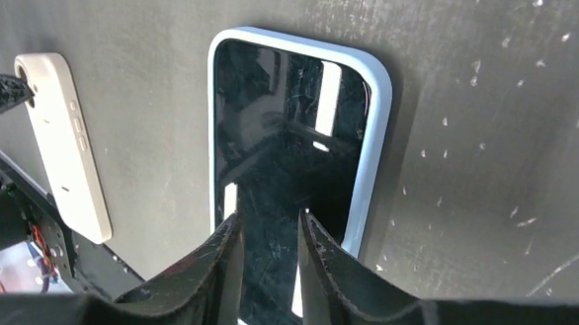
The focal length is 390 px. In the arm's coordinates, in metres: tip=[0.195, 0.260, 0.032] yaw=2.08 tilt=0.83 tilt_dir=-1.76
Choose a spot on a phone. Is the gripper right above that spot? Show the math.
Phone: pixel (58, 124)
Where the gripper would land: (289, 210)
Gap right in the picture ≈ -0.216 m
Gap up in the picture ≈ -0.003 m
Picture right, in the arm's axes = (cos(yaw), sin(yaw)) = (cos(2.08), sin(2.08)) = (-0.487, 0.873)
Picture up, in the arm's axes = (-sin(yaw), cos(yaw)) = (-0.873, -0.487)
Move = gap right × picture right + gap up × picture up = -0.216 × (-0.487, 0.873) + (-0.003) × (-0.873, -0.487) = (0.108, -0.187) m
Goal = tip + move = (0.195, 0.260) + (0.108, -0.187) = (0.303, 0.073) m
Distance to move = √(0.108² + (-0.187)²) = 0.216 m
Lined up (within 0.02 m)? 0.216 ≥ 0.02, so no
